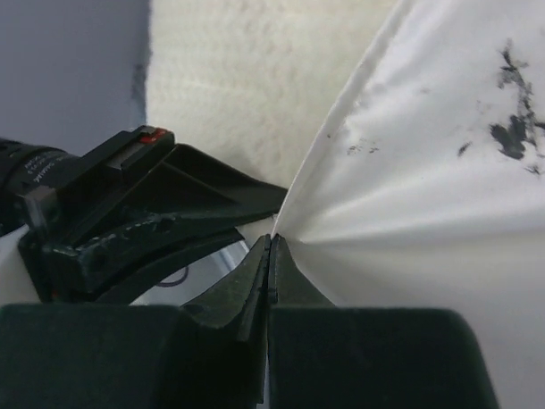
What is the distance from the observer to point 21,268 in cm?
14.9

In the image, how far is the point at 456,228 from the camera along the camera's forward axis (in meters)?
0.16

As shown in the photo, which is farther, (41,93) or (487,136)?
(41,93)

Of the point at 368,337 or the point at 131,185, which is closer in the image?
the point at 368,337

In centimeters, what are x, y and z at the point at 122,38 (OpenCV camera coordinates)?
(-26.9, -29.9, 63.3)

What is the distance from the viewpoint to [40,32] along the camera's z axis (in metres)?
0.56

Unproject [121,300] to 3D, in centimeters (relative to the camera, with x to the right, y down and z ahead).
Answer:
(-7.4, 4.7, 17.3)

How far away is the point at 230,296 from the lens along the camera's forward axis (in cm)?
8.4

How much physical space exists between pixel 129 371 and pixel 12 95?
29.67 inches

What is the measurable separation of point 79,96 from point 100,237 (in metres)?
0.64

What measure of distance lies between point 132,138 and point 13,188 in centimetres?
6.0

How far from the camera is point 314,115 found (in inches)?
8.99

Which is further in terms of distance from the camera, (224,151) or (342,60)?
(224,151)

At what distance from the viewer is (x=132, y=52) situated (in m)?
0.66

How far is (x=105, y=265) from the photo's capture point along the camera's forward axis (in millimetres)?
159

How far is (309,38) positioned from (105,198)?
0.16 m

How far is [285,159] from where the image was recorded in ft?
0.82

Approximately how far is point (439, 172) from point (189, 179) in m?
0.13

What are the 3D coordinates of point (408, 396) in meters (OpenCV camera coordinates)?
(0.011, 0.016, 0.029)

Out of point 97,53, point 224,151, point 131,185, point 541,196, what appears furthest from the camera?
point 97,53

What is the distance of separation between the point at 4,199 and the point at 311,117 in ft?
0.56

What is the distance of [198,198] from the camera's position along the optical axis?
199mm

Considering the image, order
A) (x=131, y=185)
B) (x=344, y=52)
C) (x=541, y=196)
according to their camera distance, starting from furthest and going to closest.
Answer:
(x=344, y=52), (x=131, y=185), (x=541, y=196)
